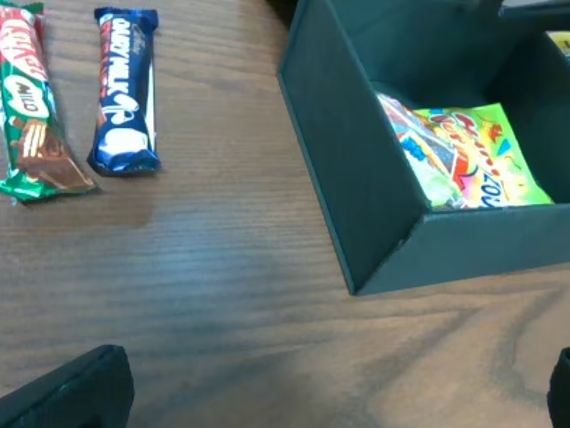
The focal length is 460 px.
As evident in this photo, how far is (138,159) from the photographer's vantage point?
23.3 cm

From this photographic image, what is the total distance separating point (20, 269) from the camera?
0.696ft

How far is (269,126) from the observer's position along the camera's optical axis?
30.5 cm

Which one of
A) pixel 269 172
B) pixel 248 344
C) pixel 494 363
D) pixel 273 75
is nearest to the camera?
pixel 248 344

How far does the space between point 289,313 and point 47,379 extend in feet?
0.516

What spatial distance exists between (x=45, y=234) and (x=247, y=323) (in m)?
0.102

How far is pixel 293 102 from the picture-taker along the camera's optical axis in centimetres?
30.8

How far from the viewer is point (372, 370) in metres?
0.224

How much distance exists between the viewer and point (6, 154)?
243mm

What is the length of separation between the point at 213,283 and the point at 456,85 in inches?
10.93

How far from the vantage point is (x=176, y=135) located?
27.8 cm

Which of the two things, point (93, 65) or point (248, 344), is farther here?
point (93, 65)

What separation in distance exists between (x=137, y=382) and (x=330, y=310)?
0.096 m

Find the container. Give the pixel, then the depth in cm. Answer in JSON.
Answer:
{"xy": [517, 244], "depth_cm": 23.4}

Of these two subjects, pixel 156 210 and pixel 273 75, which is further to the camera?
pixel 273 75

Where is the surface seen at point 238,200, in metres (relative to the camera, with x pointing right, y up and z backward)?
(-0.025, 0.008, -0.264)

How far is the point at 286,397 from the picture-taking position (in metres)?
0.207

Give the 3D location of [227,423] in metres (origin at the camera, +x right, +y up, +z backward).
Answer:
(-0.024, -0.087, -0.195)
